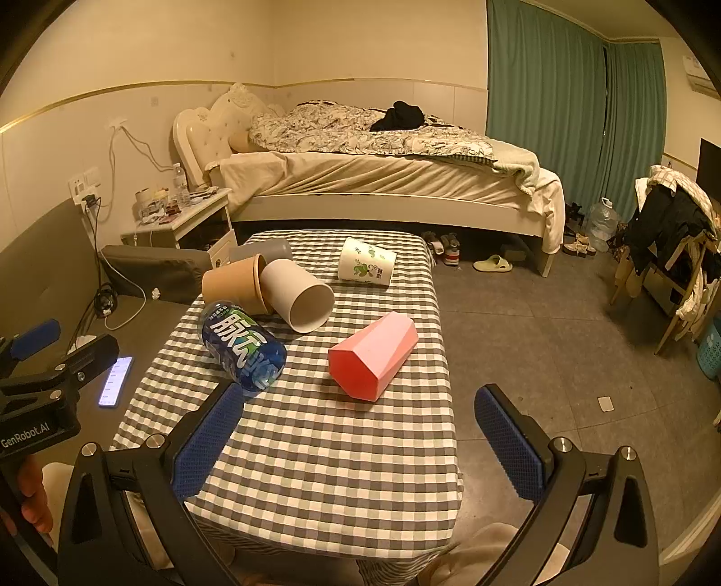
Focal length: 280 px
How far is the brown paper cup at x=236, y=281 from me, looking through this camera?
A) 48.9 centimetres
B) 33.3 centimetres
B
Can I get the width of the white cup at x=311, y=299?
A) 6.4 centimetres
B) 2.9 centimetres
A
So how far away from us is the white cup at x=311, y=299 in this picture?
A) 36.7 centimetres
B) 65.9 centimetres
A
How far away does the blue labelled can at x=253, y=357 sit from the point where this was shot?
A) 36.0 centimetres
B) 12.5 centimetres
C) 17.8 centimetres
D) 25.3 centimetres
D
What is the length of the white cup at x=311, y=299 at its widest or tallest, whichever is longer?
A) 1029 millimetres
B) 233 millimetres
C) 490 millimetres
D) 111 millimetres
D
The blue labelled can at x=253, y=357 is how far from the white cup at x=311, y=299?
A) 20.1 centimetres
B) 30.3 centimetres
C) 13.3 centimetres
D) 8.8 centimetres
C
